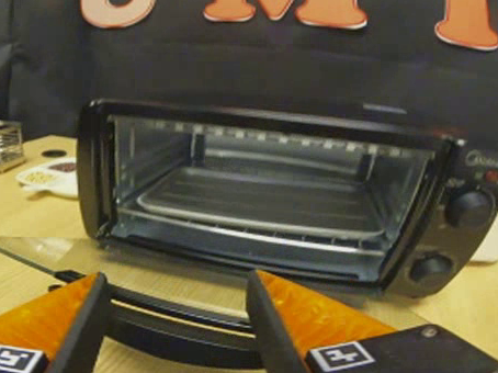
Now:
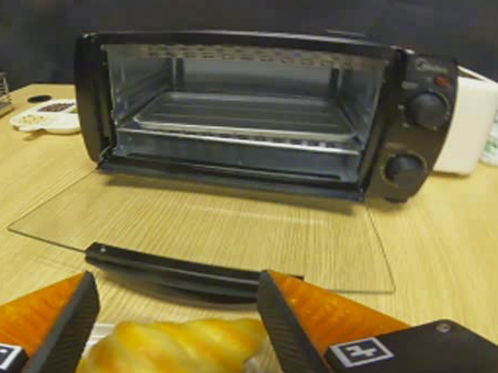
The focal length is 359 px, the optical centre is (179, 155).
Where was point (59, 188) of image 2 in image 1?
[54, 256]
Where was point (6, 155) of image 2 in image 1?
[6, 212]
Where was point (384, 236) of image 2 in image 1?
hidden
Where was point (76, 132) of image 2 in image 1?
[79, 200]
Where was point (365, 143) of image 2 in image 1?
[393, 242]
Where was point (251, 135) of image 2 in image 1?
[267, 226]
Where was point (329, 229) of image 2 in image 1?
hidden
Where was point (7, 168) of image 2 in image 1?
[3, 227]
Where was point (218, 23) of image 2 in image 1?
[249, 85]
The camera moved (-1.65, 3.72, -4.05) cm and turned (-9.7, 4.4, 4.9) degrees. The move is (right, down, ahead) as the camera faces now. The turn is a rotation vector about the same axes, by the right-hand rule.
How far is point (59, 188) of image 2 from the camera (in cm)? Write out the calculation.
Match in image 1: (54, 256)
Lens distortion: too large to triangulate
Depth: about 40.9 cm
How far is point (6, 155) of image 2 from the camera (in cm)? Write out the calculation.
Match in image 1: (6, 212)
Lens distortion: too large to triangulate
Depth: about 50.0 cm
